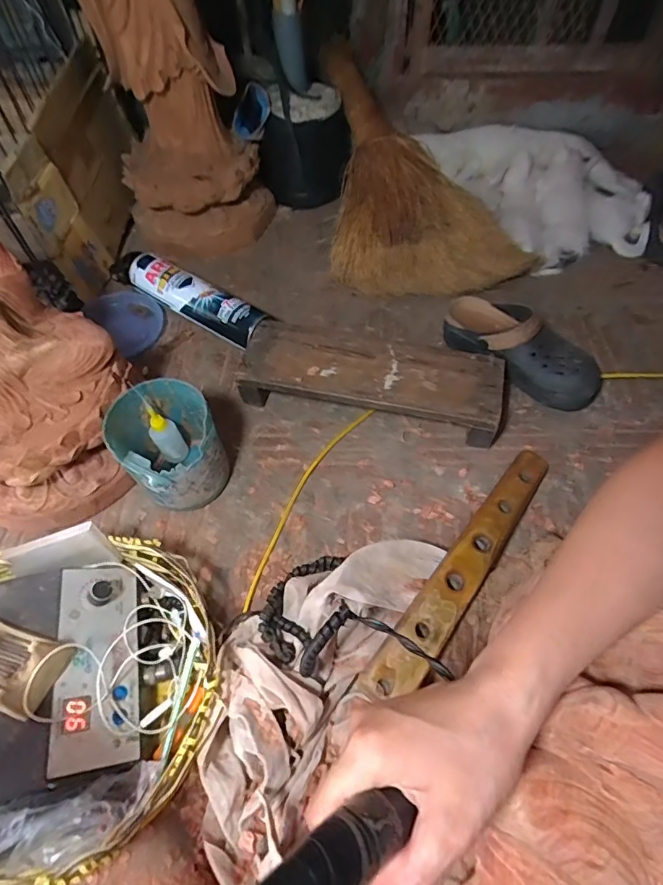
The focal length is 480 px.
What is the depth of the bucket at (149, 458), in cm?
55.7
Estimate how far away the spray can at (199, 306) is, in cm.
72.3
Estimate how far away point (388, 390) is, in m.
0.61
